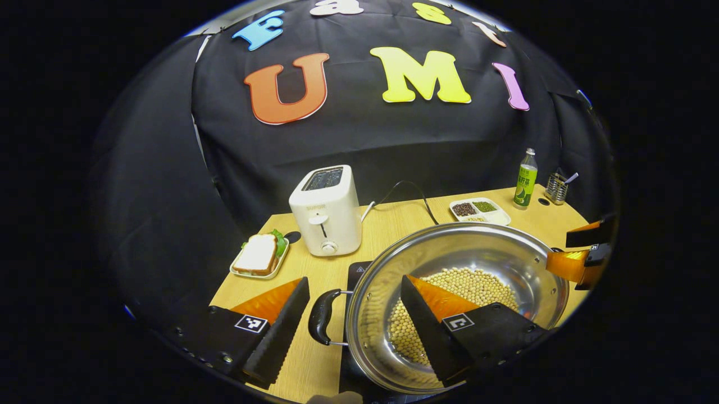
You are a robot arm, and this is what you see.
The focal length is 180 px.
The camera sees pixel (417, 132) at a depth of 21.5 inches.
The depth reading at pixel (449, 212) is 18.9 inches.
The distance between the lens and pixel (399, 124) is 21.1 inches.
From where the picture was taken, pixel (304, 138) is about 21.5 inches away.
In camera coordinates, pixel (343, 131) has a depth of 21.3 inches.
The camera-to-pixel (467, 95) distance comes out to 18.4 inches.
